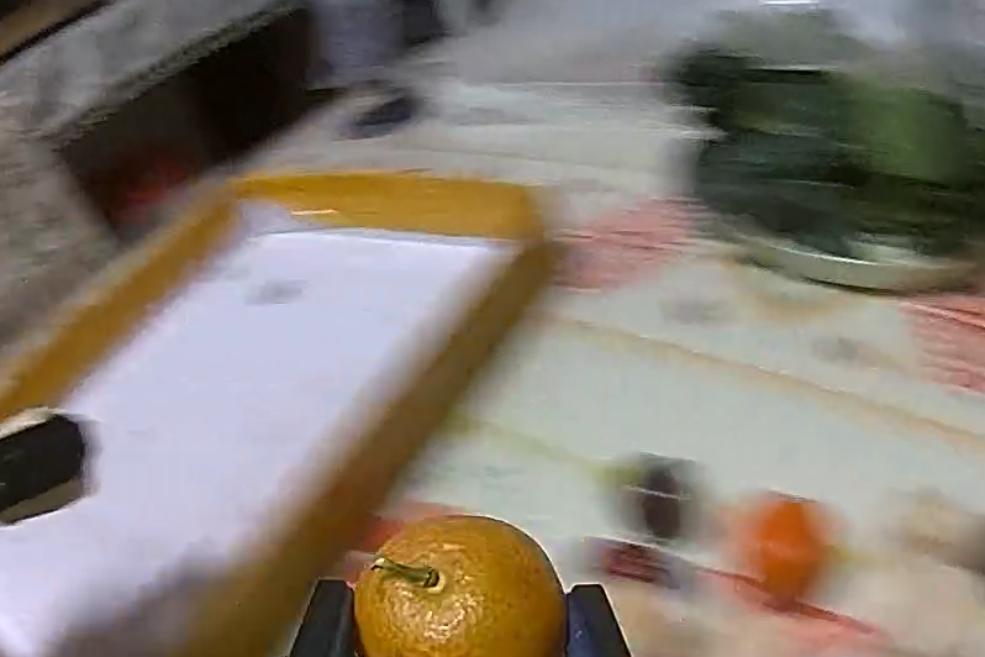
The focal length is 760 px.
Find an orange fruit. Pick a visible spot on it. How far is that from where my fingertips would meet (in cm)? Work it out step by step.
Where the fingertips would meet: pixel (457, 615), depth ≈ 12.9 cm
Orange fruit: pixel (459, 610), depth ≈ 10.6 cm
Forward = object depth - fingertip depth = 10.6 - 12.9 = -2.3 cm
Right of the fingertips ≈ 0.0 cm
Down from the fingertips ≈ -0.7 cm
Distance = sqrt(forward^2 + right^2 + down^2) = sqrt((-2.3)^2 + 0.0^2 + (-0.7)^2) = 2.4 cm
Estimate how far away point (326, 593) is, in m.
0.12
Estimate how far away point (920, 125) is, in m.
0.28
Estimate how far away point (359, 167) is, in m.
0.55
